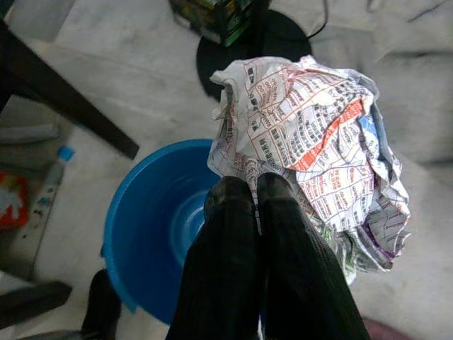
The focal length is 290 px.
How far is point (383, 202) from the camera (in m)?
0.13
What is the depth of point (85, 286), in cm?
63.4
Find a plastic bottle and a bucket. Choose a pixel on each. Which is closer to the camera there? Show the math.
Plastic bottle: at (48, 185), depth ≈ 68.0 cm
Bucket: at (153, 219), depth ≈ 53.0 cm
Comparison: 53.0 < 68.0
Closer: bucket
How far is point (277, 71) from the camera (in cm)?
12.8
